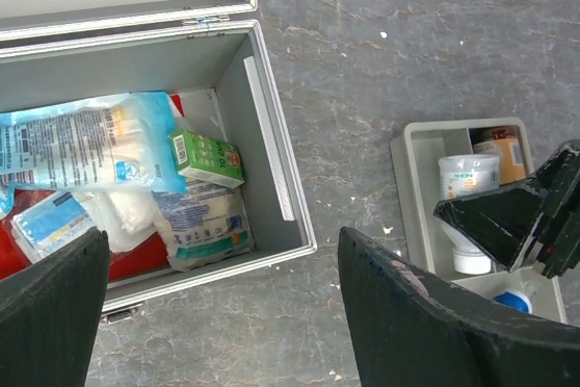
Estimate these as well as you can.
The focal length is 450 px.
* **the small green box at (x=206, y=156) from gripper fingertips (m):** 0.198
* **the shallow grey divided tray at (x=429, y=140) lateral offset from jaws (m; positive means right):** 0.210
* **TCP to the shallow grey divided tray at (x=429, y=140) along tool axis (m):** 0.242
